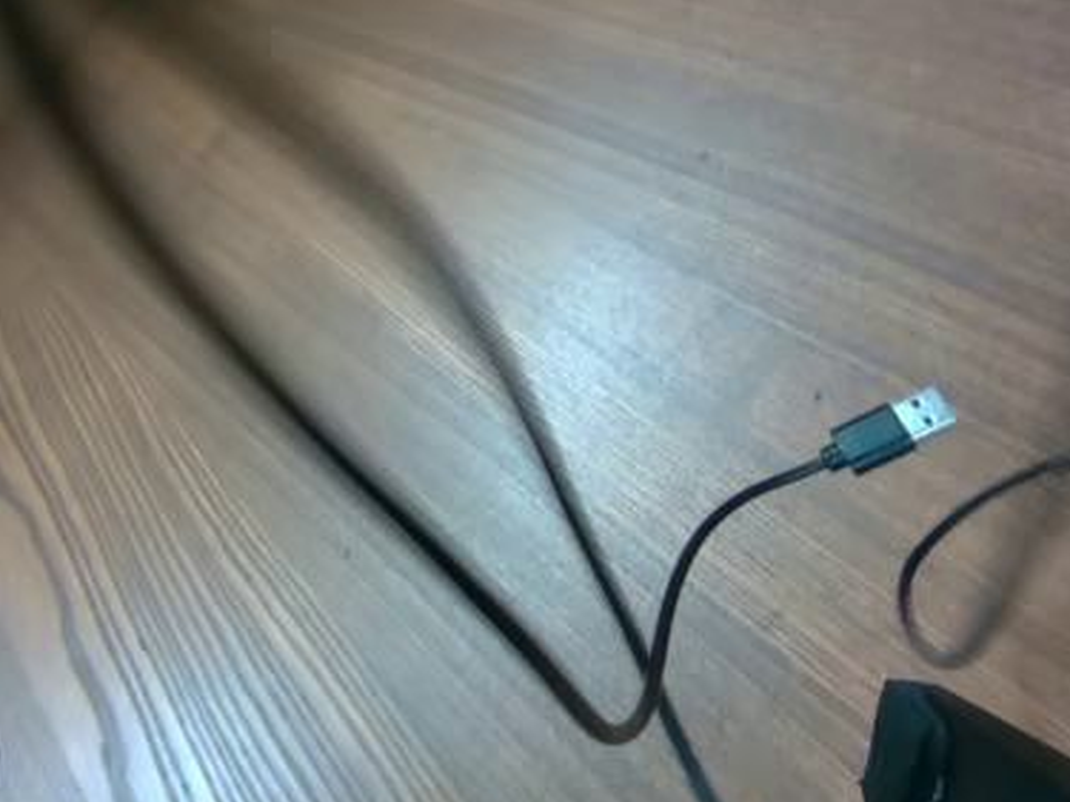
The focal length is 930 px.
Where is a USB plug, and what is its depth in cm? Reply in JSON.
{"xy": [874, 435], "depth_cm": 34.5}
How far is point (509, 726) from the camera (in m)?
0.36
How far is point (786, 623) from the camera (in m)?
0.33
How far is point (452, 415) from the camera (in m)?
0.44
